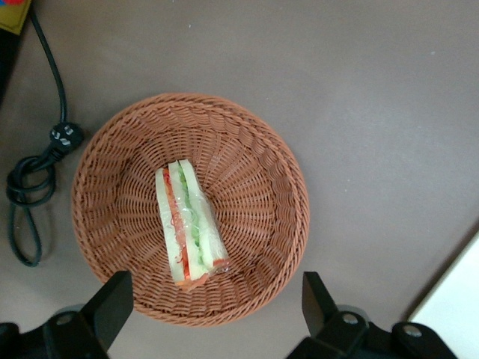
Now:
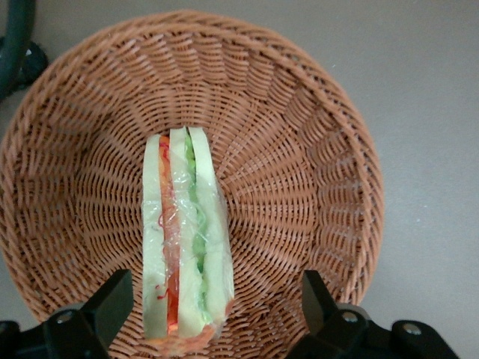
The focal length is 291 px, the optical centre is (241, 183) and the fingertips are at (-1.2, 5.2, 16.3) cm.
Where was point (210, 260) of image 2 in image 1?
[202, 239]
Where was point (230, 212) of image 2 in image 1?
[217, 208]
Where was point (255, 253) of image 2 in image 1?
[238, 231]
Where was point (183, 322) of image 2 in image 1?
[192, 273]
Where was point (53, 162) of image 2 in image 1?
[101, 196]
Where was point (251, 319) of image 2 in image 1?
[245, 274]
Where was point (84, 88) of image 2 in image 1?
[111, 149]
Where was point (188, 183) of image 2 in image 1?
[184, 197]
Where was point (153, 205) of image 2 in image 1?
[166, 214]
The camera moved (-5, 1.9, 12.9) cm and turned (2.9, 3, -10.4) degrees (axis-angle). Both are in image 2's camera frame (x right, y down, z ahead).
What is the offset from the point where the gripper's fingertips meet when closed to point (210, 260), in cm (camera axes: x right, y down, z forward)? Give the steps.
In image 1: (202, 239)
Lens distortion: small
Without the rotation = (202, 239) rotated by (-2.9, -3, 10.4) degrees = (175, 245)
Parallax in x = 175 - 210 = -35 px
Pixels from centre = 175 - 241 = -66 px
Depth = (focal length * move right - pixels from centre * move ahead) / parallax = (291 * (-5) - (-66) * 12.9) / (-35) = (-1455 - (-851.4)) / (-35) = -603.6 / (-35) = 17.2 cm
Right of the camera = (x - centre x) * depth / focal length = (210 - 241) * 17.2 / 291 = -1.8 cm
Down from the camera = (y - centre y) * depth / focal length = (260 - 183) * 17.2 / 291 = 4.6 cm
From the fingertips = (right, down, depth) - fingertips = (-1.8, 4.6, 17.2) - (-1.2, 5.2, 16.3) = (-0.6, -0.6, 0.9) cm
Between the fingers? maybe
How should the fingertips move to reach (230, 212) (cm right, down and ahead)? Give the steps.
In image 1: (217, 208)
Lens distortion: small
Without the rotation = (217, 208) rotated by (-2.9, -3, 10.4) degrees = (196, 217)
Parallax in x = 196 - 230 = -34 px
Pixels from centre = 196 - 241 = -45 px
Depth = (focal length * move right - pixels from centre * move ahead) / parallax = (291 * (-5) - (-45) * 12.9) / (-34) = (-1455 - (-580.5)) / (-34) = -874.5 / (-34) = 25.7 cm
Right of the camera = (x - centre x) * depth / focal length = (230 - 241) * 25.7 / 291 = -1.0 cm
Down from the camera = (y - centre y) * depth / focal length = (212 - 183) * 25.7 / 291 = 2.6 cm
From the fingertips = (right, down, depth) - fingertips = (-1.0, 2.6, 25.7) - (-1.2, 5.2, 16.3) = (0.2, -2.6, 9.4) cm
Between the fingers? no
